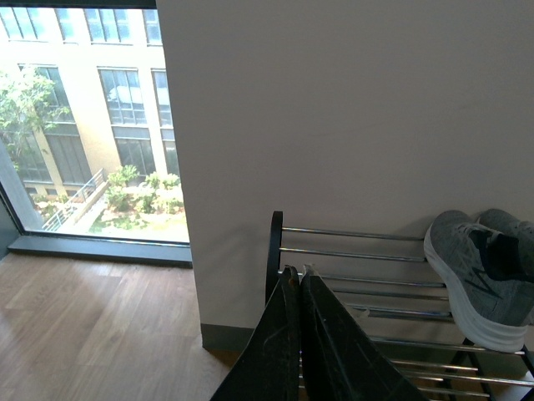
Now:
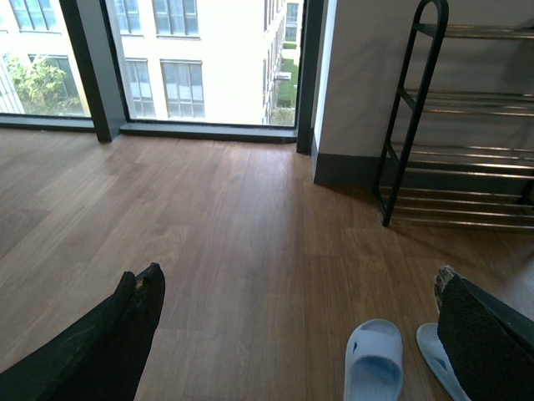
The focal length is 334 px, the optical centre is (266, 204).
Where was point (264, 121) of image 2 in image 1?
hidden
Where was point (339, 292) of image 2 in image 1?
hidden
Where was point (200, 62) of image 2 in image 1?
hidden
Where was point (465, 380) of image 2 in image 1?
on the gripper
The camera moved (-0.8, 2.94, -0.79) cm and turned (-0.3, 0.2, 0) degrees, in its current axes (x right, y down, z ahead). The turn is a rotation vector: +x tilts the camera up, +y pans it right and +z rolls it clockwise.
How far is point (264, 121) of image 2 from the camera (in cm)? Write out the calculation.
Same point in image 1: hidden, so can't triangulate
Depth by eye ≈ 161.2 cm
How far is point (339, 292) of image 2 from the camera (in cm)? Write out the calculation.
Same point in image 1: hidden, so can't triangulate
Depth by eye ≈ 74.0 cm
